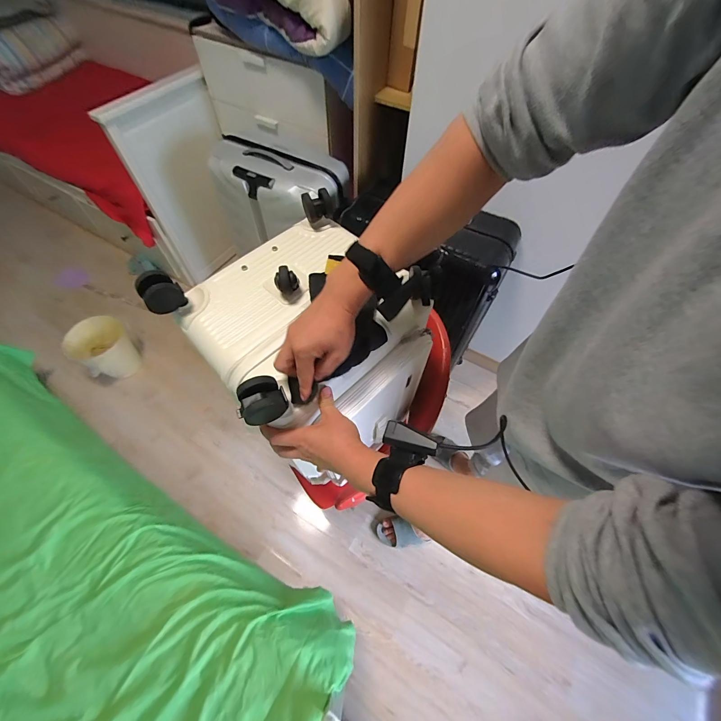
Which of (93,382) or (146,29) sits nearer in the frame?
(93,382)

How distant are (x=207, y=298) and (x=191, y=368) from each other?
1.173 metres

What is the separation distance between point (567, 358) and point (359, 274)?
0.260 m

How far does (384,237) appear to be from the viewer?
0.385m

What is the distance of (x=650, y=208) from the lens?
0.237 metres

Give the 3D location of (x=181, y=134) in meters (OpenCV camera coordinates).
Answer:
(-0.794, -1.006, 1.457)

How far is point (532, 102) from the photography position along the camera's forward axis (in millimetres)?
276

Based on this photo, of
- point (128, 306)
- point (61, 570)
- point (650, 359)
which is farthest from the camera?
point (128, 306)

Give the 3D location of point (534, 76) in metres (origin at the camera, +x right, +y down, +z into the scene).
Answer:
(0.141, -0.230, 0.266)

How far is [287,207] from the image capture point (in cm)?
115.4

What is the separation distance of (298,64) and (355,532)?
1657mm

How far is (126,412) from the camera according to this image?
4.901 feet

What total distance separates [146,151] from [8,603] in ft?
5.197

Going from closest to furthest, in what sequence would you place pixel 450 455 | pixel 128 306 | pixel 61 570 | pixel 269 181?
pixel 61 570, pixel 269 181, pixel 450 455, pixel 128 306

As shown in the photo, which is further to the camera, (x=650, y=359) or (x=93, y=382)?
(x=93, y=382)

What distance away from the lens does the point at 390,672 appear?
41.84 inches

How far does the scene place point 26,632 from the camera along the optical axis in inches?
30.06

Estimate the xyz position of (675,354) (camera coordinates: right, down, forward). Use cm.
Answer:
(21.6, -0.4, 22.5)

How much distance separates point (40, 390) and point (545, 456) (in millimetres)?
1755

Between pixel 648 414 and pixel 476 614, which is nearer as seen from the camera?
pixel 648 414

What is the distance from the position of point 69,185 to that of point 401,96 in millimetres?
1973

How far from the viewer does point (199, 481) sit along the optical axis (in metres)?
1.329

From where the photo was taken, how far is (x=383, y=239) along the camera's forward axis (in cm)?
38.6
